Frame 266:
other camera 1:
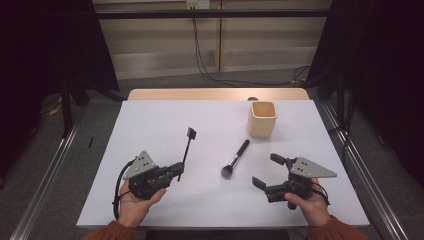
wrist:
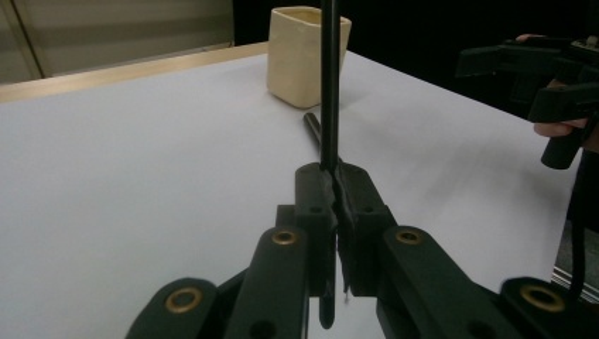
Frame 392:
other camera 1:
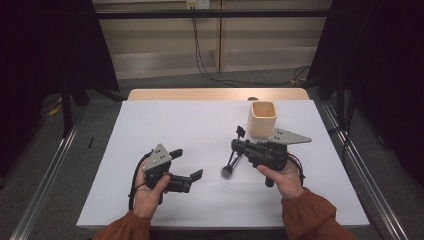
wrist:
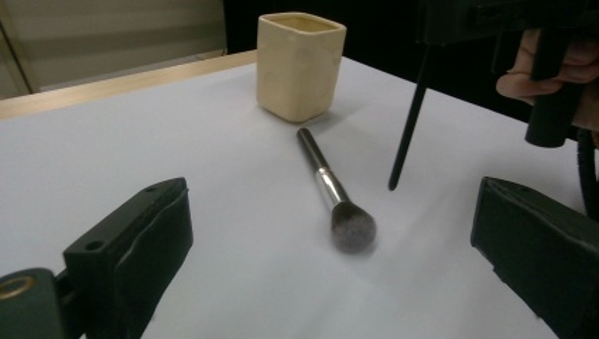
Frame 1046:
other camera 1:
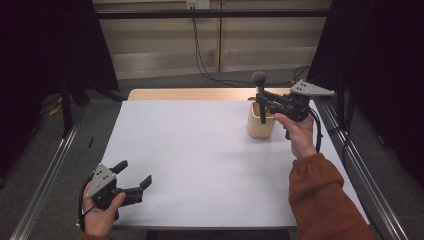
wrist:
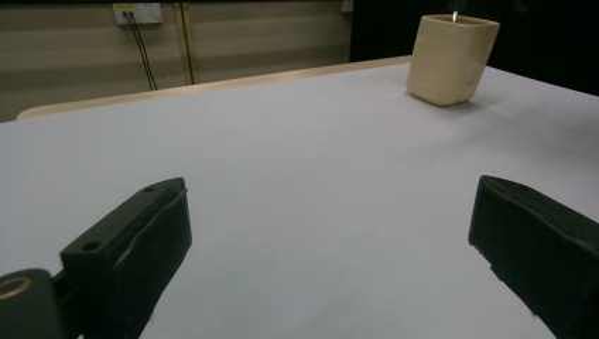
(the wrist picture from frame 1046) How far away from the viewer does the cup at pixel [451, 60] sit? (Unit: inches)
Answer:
Approximately 15.7 inches
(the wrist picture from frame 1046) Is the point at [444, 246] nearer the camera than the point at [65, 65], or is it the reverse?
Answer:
The point at [444, 246]
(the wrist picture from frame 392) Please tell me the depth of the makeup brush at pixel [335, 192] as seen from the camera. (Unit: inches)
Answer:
Approximately 10.3 inches
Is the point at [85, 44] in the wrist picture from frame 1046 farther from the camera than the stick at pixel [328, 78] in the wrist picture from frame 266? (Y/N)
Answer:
Y
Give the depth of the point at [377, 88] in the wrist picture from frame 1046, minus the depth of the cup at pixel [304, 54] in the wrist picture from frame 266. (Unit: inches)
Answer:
5.2 inches
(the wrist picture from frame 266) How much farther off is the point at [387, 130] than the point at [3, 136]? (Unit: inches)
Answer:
Approximately 4.5 inches
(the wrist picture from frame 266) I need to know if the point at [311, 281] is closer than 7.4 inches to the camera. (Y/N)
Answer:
Y
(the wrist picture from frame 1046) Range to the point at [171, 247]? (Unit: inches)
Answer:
Approximately 3.1 inches
